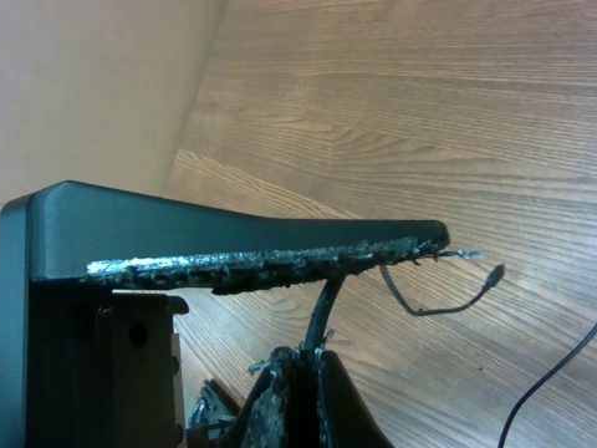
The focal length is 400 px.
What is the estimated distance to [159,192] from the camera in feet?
3.26

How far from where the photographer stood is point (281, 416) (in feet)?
0.21

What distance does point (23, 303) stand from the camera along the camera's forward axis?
0.277 feet

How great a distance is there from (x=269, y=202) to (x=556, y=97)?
1.487 ft

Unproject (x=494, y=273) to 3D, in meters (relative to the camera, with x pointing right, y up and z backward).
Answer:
(0.217, -0.054, -0.437)

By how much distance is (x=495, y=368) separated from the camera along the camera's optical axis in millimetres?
419

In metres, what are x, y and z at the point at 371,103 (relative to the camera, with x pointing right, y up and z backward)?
(0.110, 0.180, -0.602)

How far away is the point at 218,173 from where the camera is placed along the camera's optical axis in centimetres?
84.5

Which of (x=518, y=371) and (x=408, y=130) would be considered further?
(x=408, y=130)

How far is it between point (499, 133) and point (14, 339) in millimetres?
495

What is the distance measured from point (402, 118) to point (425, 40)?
4.53 inches

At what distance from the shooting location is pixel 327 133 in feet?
2.14

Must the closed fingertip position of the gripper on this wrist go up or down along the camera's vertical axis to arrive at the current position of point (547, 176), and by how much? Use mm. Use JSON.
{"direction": "up", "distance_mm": 85}

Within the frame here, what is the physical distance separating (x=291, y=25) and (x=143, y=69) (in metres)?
0.35

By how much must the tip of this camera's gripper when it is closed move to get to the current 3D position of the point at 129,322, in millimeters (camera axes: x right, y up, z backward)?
(-51, 7, -21)

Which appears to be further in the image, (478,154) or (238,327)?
(238,327)

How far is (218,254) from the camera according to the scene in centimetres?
8.6

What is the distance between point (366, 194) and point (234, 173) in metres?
0.32

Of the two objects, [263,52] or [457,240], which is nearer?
[457,240]

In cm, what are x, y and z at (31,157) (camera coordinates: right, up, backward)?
(-52.0, 13.0, -80.4)

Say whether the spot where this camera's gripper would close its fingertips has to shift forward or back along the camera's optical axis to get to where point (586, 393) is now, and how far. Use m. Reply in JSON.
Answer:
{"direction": "forward", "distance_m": 0.267}

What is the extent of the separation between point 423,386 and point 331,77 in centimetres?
48.7

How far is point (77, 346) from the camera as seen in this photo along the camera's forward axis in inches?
3.81

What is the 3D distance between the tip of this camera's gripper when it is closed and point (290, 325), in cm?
55.0

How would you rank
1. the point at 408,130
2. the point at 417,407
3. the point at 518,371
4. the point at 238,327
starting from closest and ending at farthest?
the point at 518,371 → the point at 417,407 → the point at 408,130 → the point at 238,327

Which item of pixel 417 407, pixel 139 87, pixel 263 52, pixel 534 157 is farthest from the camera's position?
pixel 139 87

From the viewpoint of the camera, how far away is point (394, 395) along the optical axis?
1.612 feet
